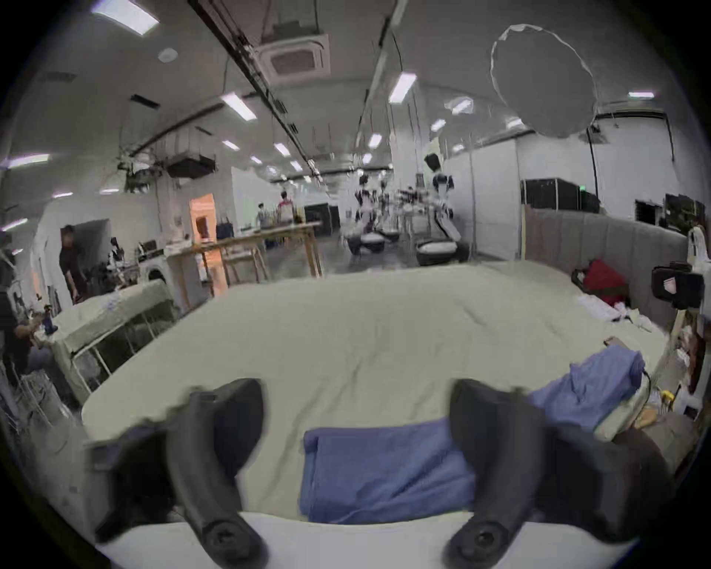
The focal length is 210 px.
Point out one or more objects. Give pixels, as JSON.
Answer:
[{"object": "shirt", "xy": [385, 470]}]

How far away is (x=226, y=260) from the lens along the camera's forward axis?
270.5 centimetres

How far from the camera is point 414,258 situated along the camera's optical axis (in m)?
3.411

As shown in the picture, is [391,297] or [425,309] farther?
[391,297]

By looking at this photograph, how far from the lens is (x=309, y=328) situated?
637 millimetres

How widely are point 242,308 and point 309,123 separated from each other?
8799 millimetres

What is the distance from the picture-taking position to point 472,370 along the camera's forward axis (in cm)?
37.3

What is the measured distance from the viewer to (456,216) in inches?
139.12

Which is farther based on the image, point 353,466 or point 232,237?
point 232,237

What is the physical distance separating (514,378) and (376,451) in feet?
1.007

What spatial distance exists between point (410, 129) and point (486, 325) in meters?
6.387

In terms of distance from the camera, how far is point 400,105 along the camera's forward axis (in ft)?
14.889

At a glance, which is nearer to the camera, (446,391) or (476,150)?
(446,391)

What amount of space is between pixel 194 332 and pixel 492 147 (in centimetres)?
375.6

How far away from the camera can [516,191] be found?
2079mm

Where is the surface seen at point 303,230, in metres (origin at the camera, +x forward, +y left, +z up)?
(1.820, 0.472, 0.489)

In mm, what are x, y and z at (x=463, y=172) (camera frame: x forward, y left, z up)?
(3014, -1877, 1954)

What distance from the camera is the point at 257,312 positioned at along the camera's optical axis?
2.589 feet
